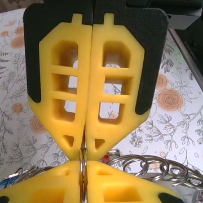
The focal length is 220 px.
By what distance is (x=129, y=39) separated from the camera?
81 mm

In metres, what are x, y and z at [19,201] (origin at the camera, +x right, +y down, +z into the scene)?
(-0.023, 0.028, 0.061)

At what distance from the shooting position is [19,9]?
1.758 ft

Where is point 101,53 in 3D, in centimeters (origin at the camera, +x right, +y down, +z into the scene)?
(0.0, -1.8, 8.3)

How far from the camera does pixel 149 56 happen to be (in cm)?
8.3

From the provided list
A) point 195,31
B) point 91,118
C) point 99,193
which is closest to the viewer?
point 99,193

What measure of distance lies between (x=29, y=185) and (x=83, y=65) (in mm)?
47

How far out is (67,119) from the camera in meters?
0.098

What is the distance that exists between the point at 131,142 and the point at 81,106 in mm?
237

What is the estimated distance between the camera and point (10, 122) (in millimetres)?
351

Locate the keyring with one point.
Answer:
(170,172)

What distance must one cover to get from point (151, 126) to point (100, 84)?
0.254 meters

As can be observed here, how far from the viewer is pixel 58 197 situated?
0.238ft

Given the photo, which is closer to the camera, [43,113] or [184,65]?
[43,113]

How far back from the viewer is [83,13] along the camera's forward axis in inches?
3.12

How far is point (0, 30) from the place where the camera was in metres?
0.494

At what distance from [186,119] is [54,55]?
28.2 cm
